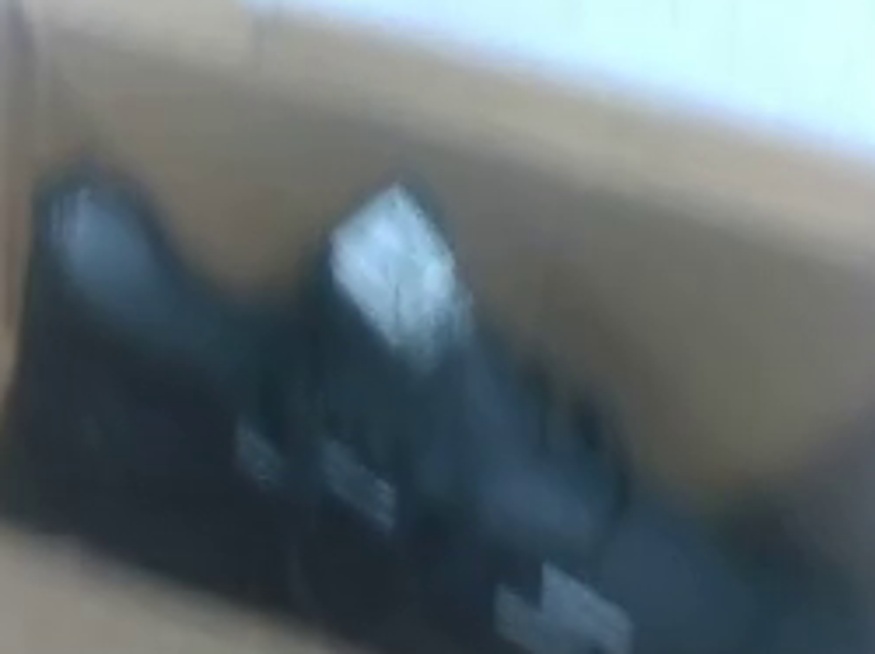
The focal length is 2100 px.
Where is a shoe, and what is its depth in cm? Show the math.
Position in the image: (341, 452)
Opposite edges: (27, 287), (717, 542)
Size in the image = √((717 − 27)² + (542 − 287)²) = 736 px
True size ≈ 17.7 cm
Distance = focal length × true size / size in the image = 2100 × 17.7 / 736 = 50.5 cm
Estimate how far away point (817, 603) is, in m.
0.541
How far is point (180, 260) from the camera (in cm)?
50.7
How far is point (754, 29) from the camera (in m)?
0.727
